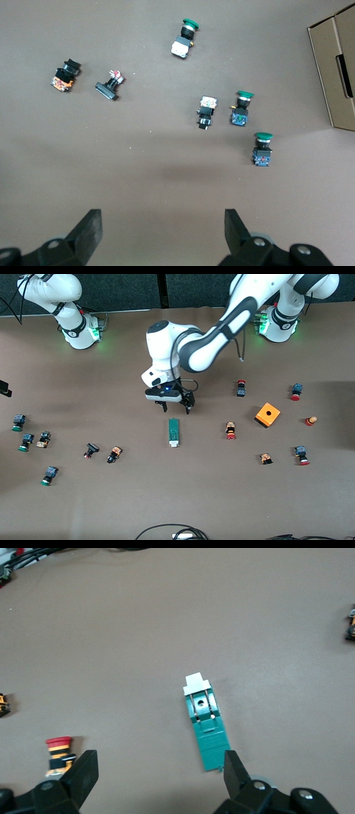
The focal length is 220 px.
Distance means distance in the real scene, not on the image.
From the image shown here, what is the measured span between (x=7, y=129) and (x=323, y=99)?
2.576ft

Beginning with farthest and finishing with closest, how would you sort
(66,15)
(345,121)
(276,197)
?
(276,197), (66,15), (345,121)

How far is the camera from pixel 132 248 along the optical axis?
0.594m

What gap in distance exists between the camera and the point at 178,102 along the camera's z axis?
1.696 ft

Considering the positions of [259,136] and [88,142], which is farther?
[88,142]

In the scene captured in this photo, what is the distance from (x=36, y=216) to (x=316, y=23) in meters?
0.854

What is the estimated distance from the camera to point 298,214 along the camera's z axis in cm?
55.4

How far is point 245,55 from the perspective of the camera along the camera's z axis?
1.613 feet

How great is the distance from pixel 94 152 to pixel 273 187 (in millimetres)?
465

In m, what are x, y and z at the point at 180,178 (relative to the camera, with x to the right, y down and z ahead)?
(0.004, 0.114, 0.551)

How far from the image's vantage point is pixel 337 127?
493 mm

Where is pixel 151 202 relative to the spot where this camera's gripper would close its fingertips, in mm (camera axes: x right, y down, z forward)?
(-63, 124, 403)

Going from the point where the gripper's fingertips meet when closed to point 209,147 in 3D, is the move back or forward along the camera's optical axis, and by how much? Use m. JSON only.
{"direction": "forward", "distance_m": 0.370}

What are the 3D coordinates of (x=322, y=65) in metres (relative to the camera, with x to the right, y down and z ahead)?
(0.316, -0.152, 0.468)

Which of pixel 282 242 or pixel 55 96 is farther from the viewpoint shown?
pixel 282 242

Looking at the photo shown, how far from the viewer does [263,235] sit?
1.869ft

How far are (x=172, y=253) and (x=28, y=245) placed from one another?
41.0 cm

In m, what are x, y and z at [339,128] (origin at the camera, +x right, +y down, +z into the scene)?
(0.369, -0.013, 0.489)

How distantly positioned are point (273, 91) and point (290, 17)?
0.164m

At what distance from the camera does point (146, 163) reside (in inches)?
21.58

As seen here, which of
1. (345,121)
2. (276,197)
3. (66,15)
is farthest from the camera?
(276,197)

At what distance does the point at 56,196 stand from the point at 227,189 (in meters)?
0.459

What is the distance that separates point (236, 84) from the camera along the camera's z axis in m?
0.504

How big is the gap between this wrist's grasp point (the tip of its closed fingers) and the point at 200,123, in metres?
0.361

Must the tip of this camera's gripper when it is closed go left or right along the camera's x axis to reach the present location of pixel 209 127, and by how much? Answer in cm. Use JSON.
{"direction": "right", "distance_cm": 8.5}

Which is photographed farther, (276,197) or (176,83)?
(276,197)

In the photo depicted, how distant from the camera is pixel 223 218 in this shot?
22.30 inches
